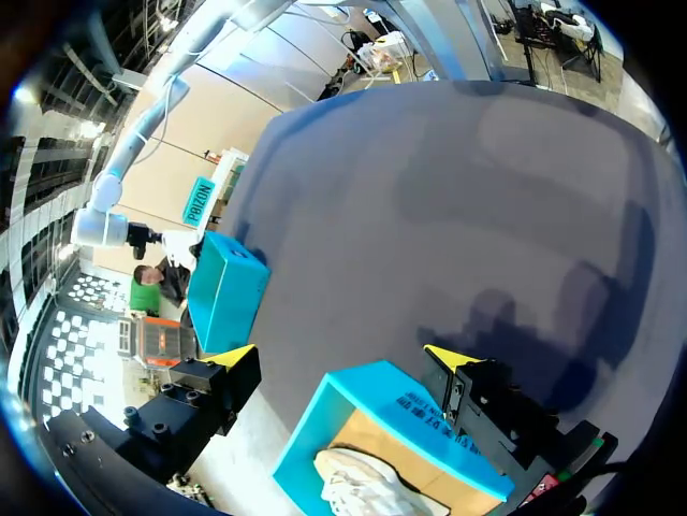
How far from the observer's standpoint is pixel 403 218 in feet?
1.305

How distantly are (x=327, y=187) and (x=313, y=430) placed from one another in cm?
52.9

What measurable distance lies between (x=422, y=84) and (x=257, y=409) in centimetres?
103.0

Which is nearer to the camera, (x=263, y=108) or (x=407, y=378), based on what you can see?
(x=407, y=378)

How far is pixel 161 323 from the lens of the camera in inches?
110.15

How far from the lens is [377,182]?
45.6cm

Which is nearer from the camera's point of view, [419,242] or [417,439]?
[417,439]

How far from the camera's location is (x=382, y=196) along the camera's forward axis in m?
0.439

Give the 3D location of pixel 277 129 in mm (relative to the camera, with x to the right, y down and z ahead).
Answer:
(-302, -631, 908)

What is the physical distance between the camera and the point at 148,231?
1.666ft

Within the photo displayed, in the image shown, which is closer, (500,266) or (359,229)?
(500,266)

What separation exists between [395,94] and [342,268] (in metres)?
0.492

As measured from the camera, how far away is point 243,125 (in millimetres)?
1836

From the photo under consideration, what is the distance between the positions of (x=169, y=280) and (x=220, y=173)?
3.558 ft

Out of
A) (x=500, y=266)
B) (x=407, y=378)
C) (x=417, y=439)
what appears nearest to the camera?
(x=417, y=439)

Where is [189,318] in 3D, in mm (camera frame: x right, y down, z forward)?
(-1265, 460, 1543)

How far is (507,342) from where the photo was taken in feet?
0.793

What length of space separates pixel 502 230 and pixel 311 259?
15.89 inches

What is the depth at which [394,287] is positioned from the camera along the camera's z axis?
1.251 feet

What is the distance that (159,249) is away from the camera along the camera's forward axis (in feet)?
6.513

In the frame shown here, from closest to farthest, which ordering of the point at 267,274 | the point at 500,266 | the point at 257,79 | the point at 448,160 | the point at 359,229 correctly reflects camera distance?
the point at 500,266 < the point at 448,160 < the point at 359,229 < the point at 267,274 < the point at 257,79

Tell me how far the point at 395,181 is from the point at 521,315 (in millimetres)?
335

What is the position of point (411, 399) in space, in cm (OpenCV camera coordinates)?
(9.4, 18.1, 25.4)
